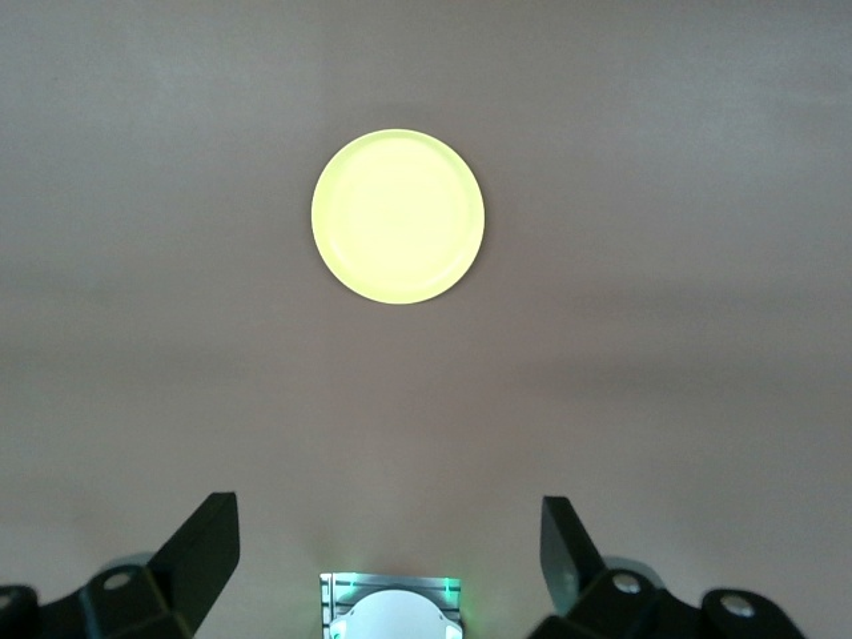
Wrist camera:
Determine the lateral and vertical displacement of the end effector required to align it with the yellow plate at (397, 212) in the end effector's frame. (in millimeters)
You'd move 20 mm to the left and 132 mm up.
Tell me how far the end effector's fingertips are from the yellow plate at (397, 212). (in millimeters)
About 439 mm from the yellow plate at (397, 212).
